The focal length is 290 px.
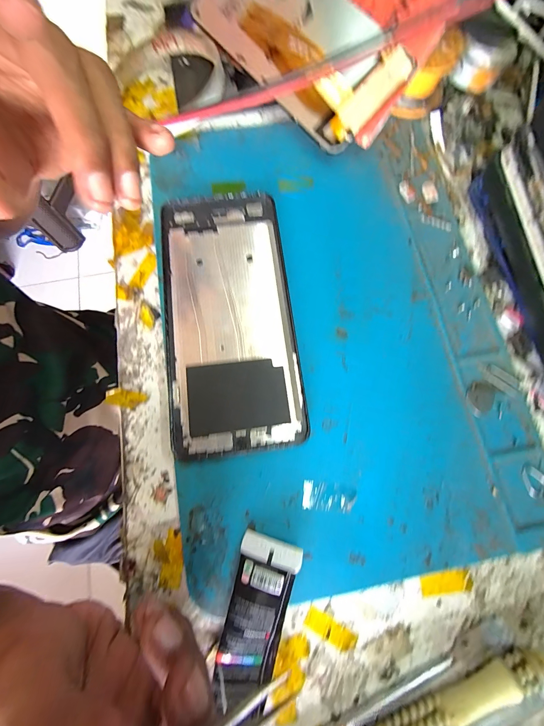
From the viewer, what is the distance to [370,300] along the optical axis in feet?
0.590

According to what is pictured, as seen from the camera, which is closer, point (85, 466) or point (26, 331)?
point (26, 331)

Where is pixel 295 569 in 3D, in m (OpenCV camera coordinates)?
(0.011, 0.096, 0.133)

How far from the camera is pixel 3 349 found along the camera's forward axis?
23.7 cm

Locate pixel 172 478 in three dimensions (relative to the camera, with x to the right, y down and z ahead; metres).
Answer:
(-0.053, 0.062, 0.153)

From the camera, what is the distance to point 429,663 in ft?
0.446

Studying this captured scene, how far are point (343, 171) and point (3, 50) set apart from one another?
0.571 ft

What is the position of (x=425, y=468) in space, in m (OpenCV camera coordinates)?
(0.083, 0.057, 0.156)

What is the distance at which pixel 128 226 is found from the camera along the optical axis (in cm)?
19.0

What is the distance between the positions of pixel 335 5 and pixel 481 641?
371 mm

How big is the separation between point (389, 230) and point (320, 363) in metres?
0.105

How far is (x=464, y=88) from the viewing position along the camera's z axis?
0.698 feet

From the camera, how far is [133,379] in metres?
0.165

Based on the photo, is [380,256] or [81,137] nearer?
[81,137]

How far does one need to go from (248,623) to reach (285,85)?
275 mm

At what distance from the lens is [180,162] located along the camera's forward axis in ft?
0.662

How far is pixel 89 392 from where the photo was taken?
32.1 cm

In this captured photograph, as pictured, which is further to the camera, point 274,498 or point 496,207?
point 496,207

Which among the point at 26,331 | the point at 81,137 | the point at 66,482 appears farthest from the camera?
the point at 66,482

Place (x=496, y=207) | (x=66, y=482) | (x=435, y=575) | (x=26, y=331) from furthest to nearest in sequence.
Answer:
(x=66, y=482) → (x=26, y=331) → (x=496, y=207) → (x=435, y=575)

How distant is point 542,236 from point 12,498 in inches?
17.13

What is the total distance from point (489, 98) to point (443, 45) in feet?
0.236

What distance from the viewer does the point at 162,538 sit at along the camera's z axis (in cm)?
14.5
